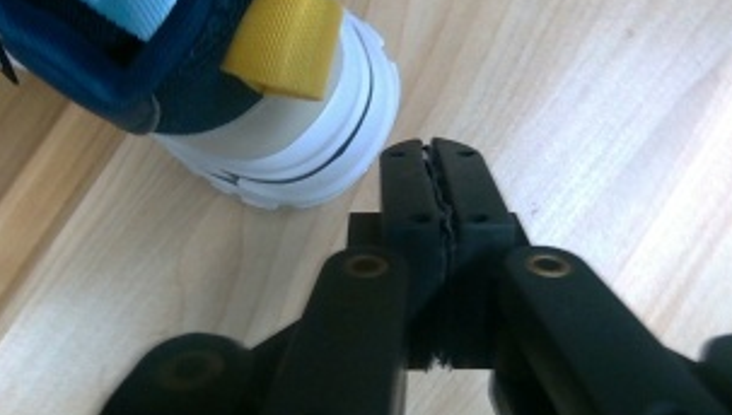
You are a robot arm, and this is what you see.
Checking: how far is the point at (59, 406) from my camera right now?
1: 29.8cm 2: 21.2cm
2: 21.2cm
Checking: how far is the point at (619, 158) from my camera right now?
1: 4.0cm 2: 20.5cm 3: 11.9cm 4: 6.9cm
2: 20.5cm
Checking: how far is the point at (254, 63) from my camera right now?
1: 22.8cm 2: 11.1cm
2: 11.1cm
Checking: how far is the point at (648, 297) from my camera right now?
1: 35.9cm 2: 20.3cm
2: 20.3cm
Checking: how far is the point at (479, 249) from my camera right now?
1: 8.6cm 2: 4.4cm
1: 8.6cm
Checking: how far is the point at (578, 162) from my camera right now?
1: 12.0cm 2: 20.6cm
2: 20.6cm
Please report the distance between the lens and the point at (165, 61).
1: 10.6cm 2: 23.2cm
1: 10.6cm
